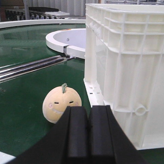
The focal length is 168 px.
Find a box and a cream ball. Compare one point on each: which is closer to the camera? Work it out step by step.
Box: pixel (146, 68), depth ≈ 23.5 cm
Cream ball: pixel (61, 104), depth ≈ 32.3 cm
Comparison: 23.5 < 32.3
Closer: box
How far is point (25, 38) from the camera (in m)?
1.040
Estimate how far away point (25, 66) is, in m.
0.633
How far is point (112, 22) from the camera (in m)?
0.225
